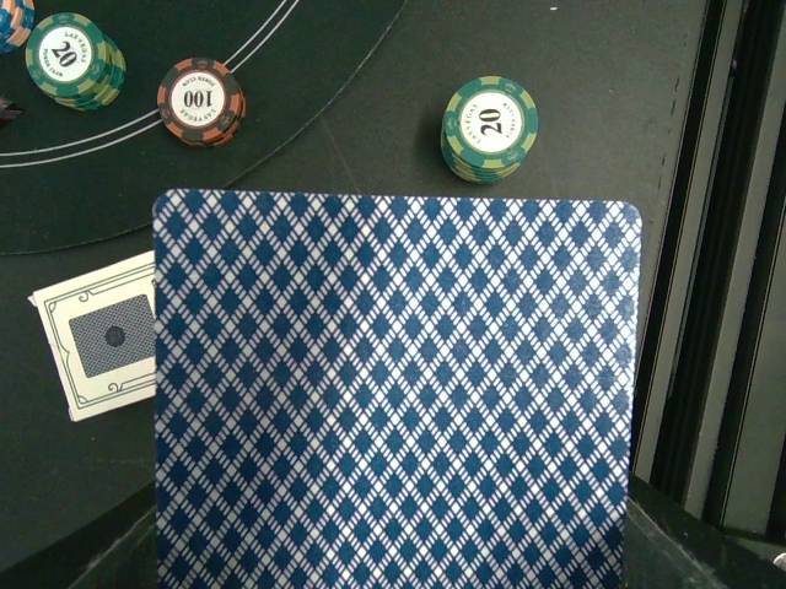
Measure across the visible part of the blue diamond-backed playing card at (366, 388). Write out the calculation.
Actual size: about 6.1 cm
Edges: (157, 388), (631, 388)
Apparent size = 631 - 157 = 474 px
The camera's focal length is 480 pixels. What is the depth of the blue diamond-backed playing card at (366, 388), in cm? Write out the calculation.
Distance = focal length * actual size / apparent size = 480 * 6.1 / 474 = 6.2 cm
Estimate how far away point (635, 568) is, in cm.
6.2
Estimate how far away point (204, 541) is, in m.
0.061
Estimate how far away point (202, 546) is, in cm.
6.1
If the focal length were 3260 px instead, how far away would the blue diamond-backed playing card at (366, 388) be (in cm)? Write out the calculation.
Distance = focal length * actual size / apparent size = 3260 * 6.1 / 474 = 42.0 cm
